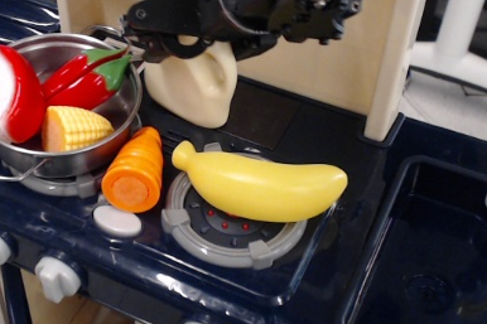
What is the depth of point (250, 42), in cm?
42.4
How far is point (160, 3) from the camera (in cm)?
38.6
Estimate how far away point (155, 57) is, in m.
0.414
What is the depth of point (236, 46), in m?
0.442
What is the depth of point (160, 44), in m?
0.400
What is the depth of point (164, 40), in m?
0.400
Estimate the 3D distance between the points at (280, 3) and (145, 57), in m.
0.123
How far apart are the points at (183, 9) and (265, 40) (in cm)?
5.5
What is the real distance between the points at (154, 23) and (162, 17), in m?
0.005
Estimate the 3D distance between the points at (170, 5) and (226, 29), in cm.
3.3
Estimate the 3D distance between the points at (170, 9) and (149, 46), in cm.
2.3
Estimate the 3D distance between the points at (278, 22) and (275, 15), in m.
0.009
